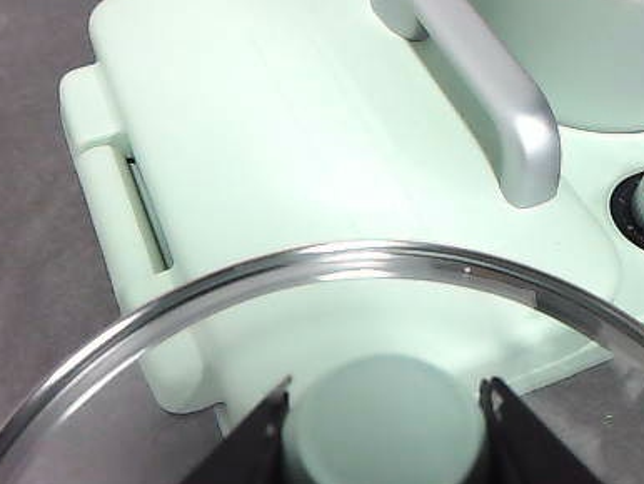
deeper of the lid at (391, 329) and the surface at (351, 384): lid at (391, 329)
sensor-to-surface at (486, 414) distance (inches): 4
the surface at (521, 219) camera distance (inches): 12
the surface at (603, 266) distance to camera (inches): 12
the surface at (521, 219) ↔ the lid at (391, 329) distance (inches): 3
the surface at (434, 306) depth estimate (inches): 11
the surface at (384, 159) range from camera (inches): 13
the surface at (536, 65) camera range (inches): 14
